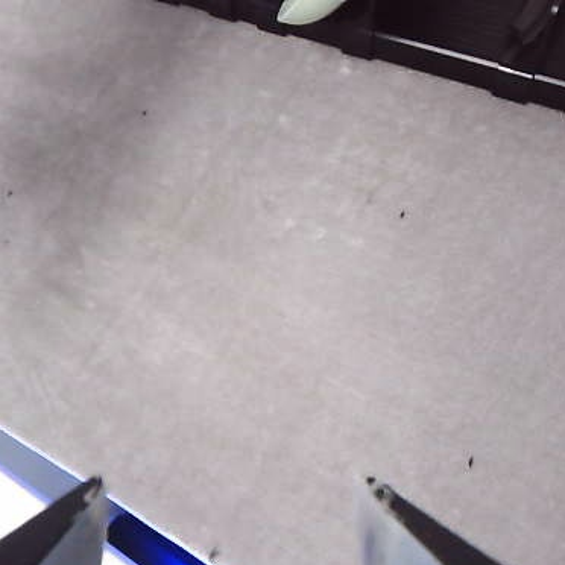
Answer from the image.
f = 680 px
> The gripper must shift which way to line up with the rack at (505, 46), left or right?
right
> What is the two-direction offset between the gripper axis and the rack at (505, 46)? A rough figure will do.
right 17 cm, then up 10 cm
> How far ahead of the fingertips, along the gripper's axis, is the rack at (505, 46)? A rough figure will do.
38 cm
